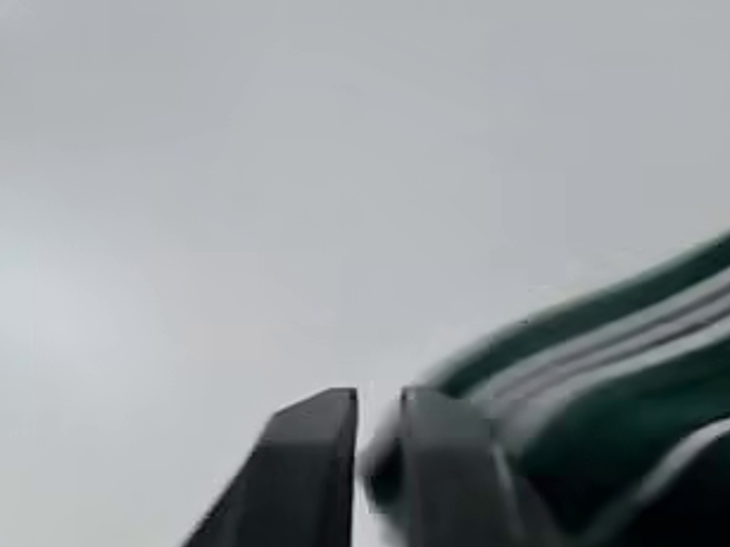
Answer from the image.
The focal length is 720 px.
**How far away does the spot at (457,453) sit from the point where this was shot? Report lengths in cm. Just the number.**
7.7

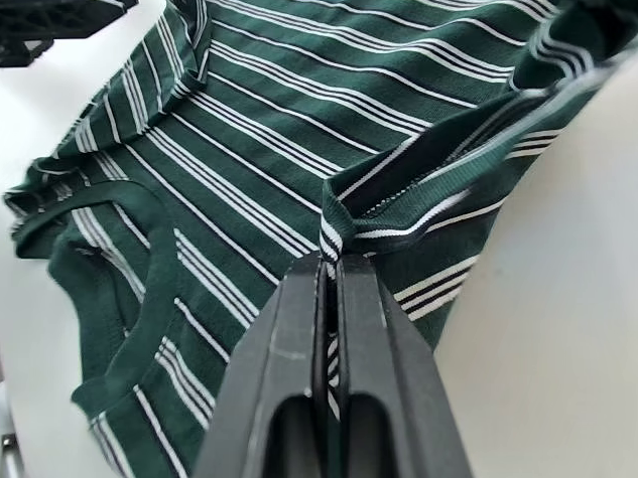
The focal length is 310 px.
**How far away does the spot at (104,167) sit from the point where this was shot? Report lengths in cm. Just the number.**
22.8

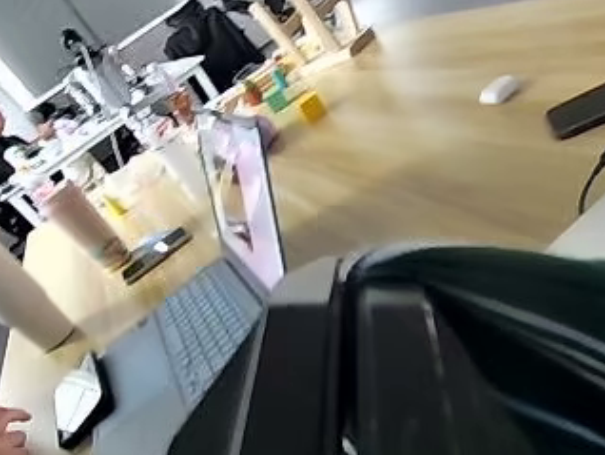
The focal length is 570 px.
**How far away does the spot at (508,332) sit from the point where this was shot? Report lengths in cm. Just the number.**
10.5

